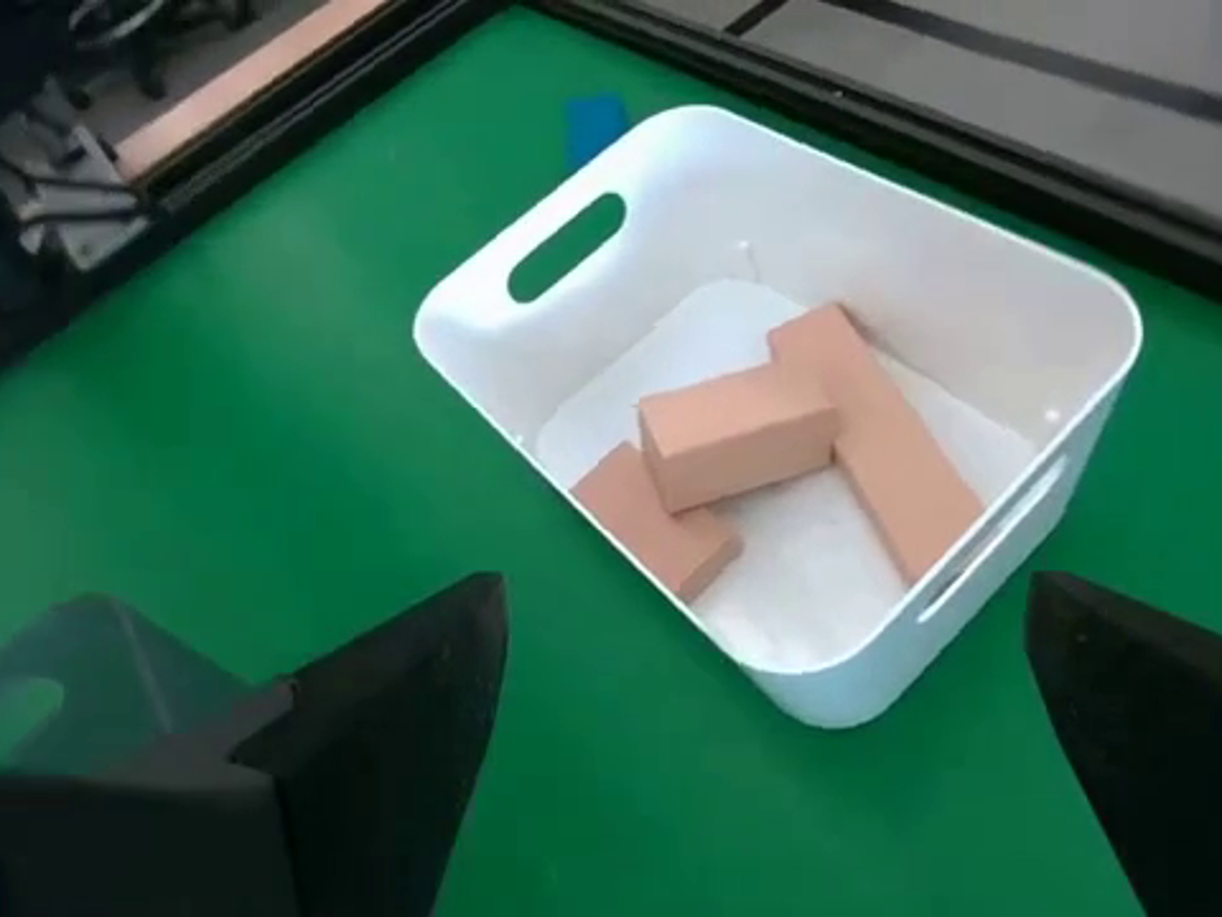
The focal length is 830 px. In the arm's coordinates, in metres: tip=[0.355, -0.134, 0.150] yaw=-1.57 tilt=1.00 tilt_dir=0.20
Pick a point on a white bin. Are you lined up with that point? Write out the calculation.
White bin: pixel (767, 230)
Where the gripper would land if lowered straight down: (879, 829)
Offset right in the picture ~ -0.012 m
Offset up in the picture ~ 0.211 m
Picture right, in the arm's axes = (cos(yaw), sin(yaw)) = (cos(-1.57), sin(-1.57)) = (0.001, -1.000)
Picture up, in the arm's axes = (-sin(yaw), cos(yaw)) = (1.000, 0.001)
Move = offset right * picture right + offset up * picture up = -0.012 * (0.001, -1.000) + 0.211 * (1.000, 0.001) = (0.211, 0.012) m
Goal = tip + move = (0.355, -0.134) + (0.211, 0.012) = (0.566, -0.122) m
Distance to move = sqrt(0.211**2 + 0.012**2) = 0.211 m
Lined up (within 0.02 m)? 0.211 >= 0.02, so no
